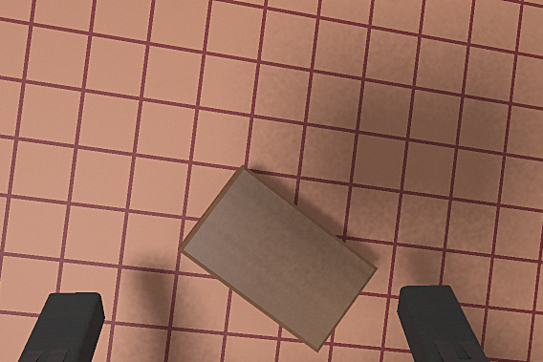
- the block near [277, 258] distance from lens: 16.0 centimeters.
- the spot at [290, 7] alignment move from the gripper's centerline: Right: 1.4 centimeters / up: 4.4 centimeters.
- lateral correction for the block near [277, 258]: Right: 0.7 centimeters.
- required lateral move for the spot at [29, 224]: Left.
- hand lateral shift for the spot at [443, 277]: Right: 6.3 centimeters.
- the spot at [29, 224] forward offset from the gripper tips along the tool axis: 4.9 centimeters.
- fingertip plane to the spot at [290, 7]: 9.2 centimeters.
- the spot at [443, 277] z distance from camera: 19.1 centimeters.
